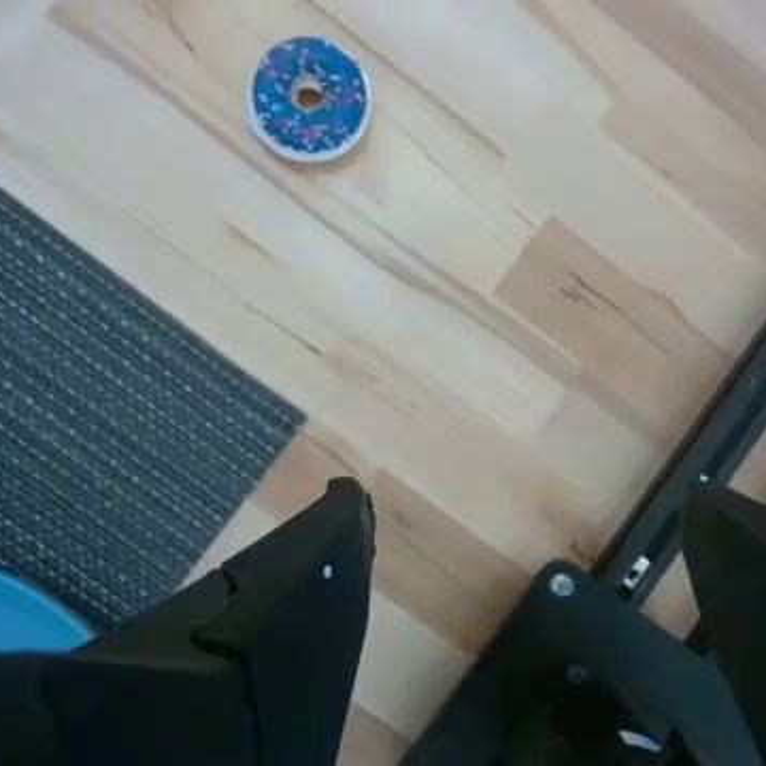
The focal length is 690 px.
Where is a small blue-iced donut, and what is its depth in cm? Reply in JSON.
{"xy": [313, 92], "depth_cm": 27.7}
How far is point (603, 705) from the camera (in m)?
0.259
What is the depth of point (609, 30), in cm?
30.3
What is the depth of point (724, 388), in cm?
30.1
